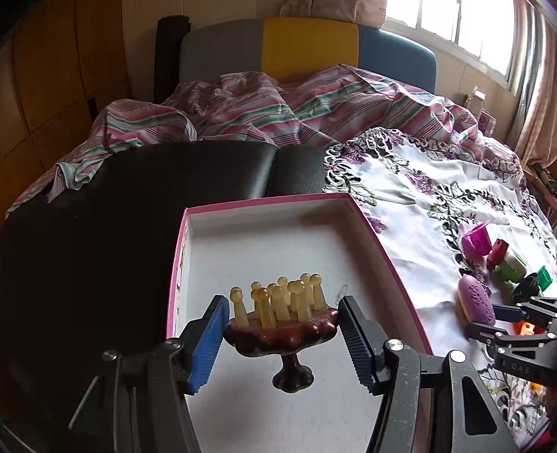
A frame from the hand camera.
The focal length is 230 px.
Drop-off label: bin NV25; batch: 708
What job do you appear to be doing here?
Putting items into a box
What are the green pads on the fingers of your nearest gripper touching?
The pads are blue, and they hold a dark red wooden massager.
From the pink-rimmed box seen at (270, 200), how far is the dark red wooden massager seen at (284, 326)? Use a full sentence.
Going straight from the pink-rimmed box seen at (270, 200) to the dark red wooden massager seen at (284, 326) covers 17.0 centimeters.
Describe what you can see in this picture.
A gripper with blue-padded fingers holds a dark red wooden massager with pale pegs over an empty white box with a pink rim, while another gripper is near colourful items on a floral cloth.
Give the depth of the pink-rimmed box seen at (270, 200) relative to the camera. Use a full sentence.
Looking through the camera, the pink-rimmed box seen at (270, 200) is about 24.4 centimeters away.
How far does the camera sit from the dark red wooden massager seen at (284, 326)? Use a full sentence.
In this image, the depth of the dark red wooden massager seen at (284, 326) is roughly 9.0 centimeters.
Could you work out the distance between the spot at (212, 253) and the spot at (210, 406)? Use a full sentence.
The vector from the spot at (212, 253) to the spot at (210, 406) has a length of 14.8 centimeters.
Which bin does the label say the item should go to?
Bin NV25
